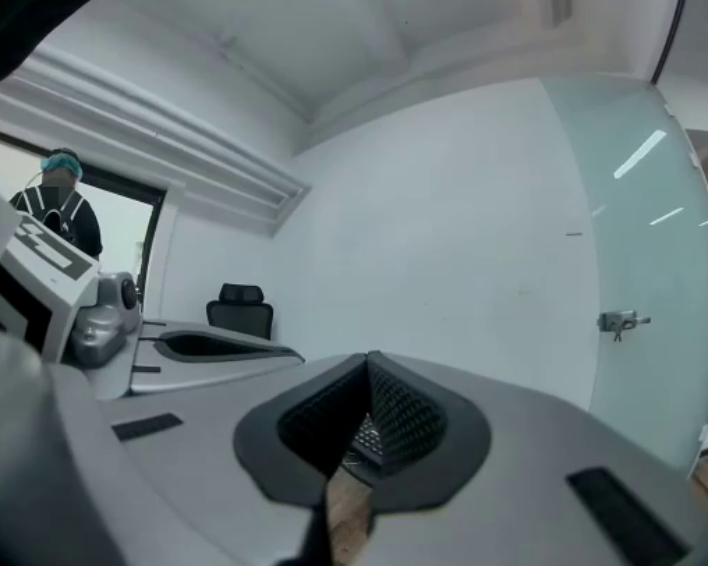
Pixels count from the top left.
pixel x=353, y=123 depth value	1.699 metres
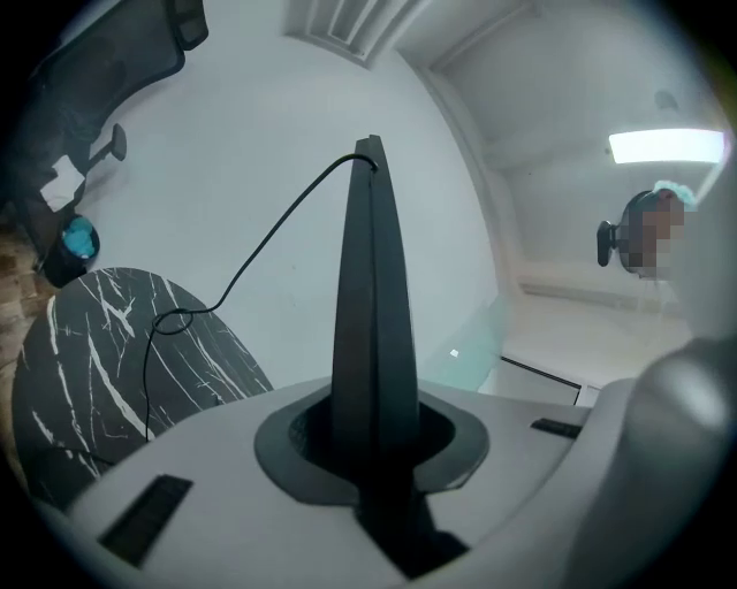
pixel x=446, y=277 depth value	1.093 metres
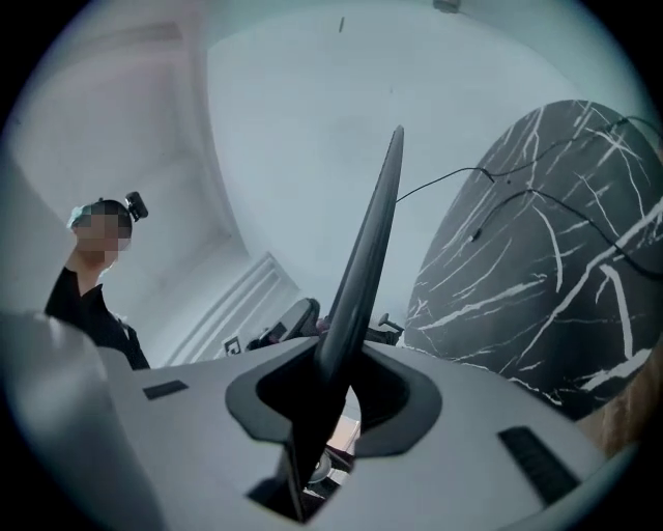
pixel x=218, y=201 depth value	1.772 metres
